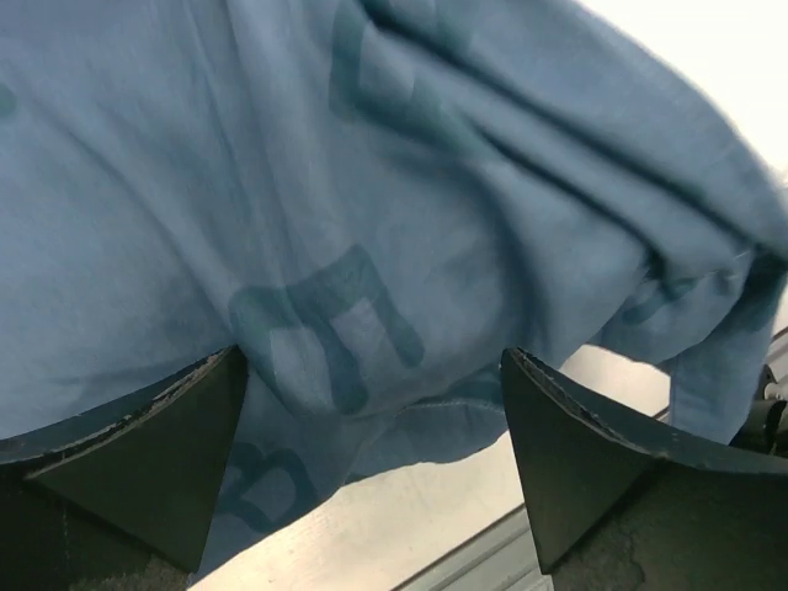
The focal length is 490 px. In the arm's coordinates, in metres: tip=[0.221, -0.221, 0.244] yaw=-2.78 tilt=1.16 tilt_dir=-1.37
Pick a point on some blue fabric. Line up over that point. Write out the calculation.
Blue fabric: pixel (376, 193)
Where the gripper would land: (375, 356)
Gap right in the picture ≈ -0.005 m
Gap up in the picture ≈ 0.046 m
Picture right, in the arm's axes = (cos(yaw), sin(yaw)) = (cos(-2.78), sin(-2.78)) = (-0.935, -0.354)
Picture up, in the arm's axes = (-sin(yaw), cos(yaw)) = (0.354, -0.935)
Move = gap right × picture right + gap up × picture up = -0.005 × (-0.935, -0.354) + 0.046 × (0.354, -0.935) = (0.021, -0.041) m
Goal = tip + move = (0.221, -0.221) + (0.021, -0.041) = (0.242, -0.262) m
Distance to move = √(0.021² + (-0.041)²) = 0.046 m
Already lined up (within 0.02 m)? 0.046 ≥ 0.02, so no
